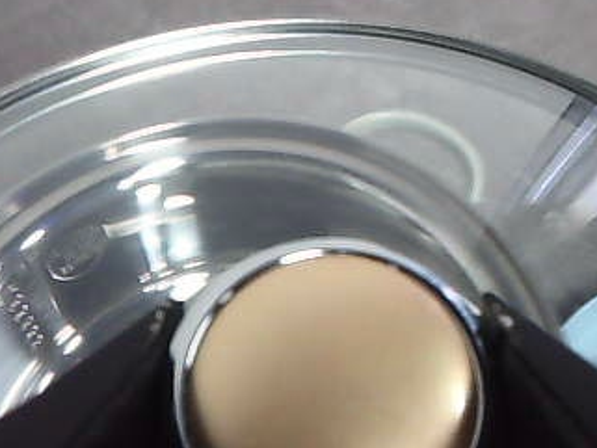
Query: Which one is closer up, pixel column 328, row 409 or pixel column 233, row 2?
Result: Pixel column 328, row 409.
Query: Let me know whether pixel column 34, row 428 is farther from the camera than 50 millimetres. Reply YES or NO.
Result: YES.
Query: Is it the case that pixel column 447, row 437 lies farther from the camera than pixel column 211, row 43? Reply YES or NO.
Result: NO.
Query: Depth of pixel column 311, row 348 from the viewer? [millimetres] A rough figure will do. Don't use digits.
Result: One hundred four millimetres.
